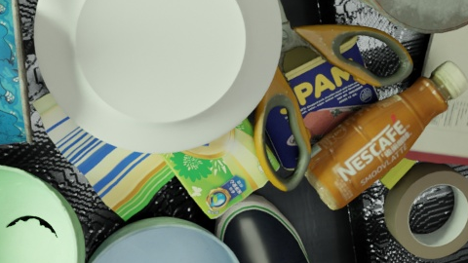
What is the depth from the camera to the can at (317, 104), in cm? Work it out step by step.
Opposite edges: (266, 138), (364, 57)
Real span across the line of sight ≈ 11.8 cm
Span in pixels = √((364 - 266)² + (138 - 57)²) = 127 px
Focal length ≈ 890 px
Depth = focal length × real span / span in pixels = 890 × 11.8 / 127 = 82.7 cm
